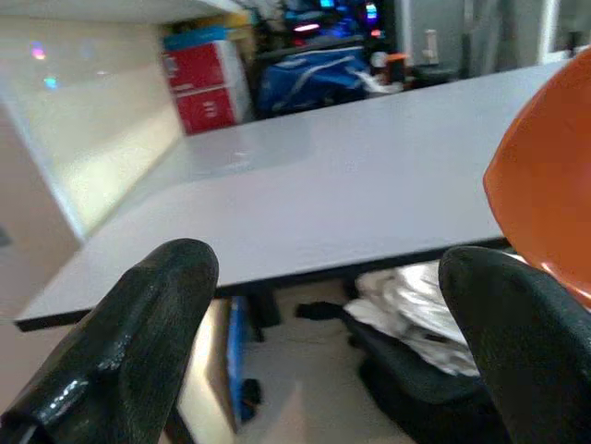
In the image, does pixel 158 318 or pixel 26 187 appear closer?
pixel 158 318

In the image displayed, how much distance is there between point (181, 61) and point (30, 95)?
0.530 meters

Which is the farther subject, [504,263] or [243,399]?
[243,399]

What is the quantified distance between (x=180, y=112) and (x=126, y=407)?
0.997 meters

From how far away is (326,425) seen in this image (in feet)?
3.066

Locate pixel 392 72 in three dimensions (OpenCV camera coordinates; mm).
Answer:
(259, -411, 1026)

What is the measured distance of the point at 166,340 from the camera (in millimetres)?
73

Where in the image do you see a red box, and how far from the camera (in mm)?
(205,82), 940 mm

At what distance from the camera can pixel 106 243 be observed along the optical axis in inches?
18.33

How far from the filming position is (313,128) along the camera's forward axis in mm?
791

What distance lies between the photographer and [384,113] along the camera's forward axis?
0.797m

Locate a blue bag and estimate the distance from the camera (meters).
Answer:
[309, 80], 0.968 meters

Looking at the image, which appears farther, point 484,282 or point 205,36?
point 205,36

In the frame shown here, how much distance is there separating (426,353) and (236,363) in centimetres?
49.0

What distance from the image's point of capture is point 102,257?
43.6 cm

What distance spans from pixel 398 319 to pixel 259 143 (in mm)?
514

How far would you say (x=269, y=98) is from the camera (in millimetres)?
1039

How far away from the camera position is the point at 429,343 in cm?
84.5

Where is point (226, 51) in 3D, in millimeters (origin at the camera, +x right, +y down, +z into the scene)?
(-187, -448, 978)
